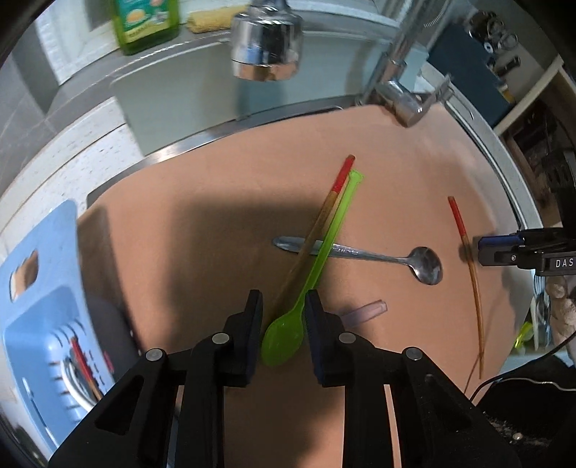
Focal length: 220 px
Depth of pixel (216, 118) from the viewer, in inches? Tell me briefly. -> About 8.8 inches.
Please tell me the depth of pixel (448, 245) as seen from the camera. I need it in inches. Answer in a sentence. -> I'd say 7.3 inches.
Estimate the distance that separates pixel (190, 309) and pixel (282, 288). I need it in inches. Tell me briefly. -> About 2.8 inches.
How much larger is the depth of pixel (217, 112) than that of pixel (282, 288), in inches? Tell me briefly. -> Something like 2.4 inches.
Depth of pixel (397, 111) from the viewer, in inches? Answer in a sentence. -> That's 8.7 inches.
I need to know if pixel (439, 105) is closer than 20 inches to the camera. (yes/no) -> yes
